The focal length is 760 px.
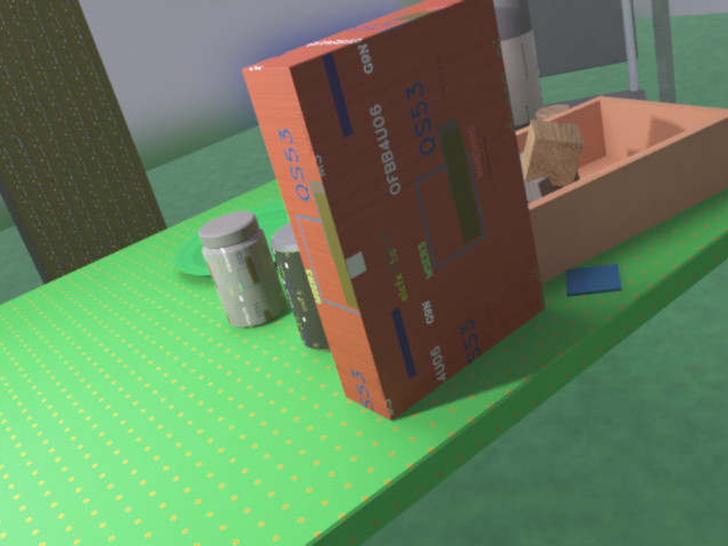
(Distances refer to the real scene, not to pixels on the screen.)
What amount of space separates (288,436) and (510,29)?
2.101 feet

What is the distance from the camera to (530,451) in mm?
1741

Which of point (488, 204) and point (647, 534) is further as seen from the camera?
point (647, 534)

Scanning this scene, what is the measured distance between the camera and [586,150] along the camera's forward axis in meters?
0.934

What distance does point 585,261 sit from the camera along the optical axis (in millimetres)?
724

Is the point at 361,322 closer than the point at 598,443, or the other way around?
the point at 361,322

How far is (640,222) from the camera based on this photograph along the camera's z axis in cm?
74.5

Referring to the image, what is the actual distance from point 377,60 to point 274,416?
29.5 centimetres

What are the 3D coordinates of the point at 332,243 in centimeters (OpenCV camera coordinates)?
(-2.1, -2.0, 51.9)

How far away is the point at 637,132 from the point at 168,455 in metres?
0.636

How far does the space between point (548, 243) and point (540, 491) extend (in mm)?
1066

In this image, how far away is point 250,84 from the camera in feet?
1.661

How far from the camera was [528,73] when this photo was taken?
3.314 feet

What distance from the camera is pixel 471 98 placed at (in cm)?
56.0

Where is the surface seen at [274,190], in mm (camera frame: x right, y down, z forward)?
(-140, -129, 1184)

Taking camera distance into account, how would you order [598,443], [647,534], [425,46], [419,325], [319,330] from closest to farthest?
[425,46] < [419,325] < [319,330] < [647,534] < [598,443]

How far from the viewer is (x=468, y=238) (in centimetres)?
58.6
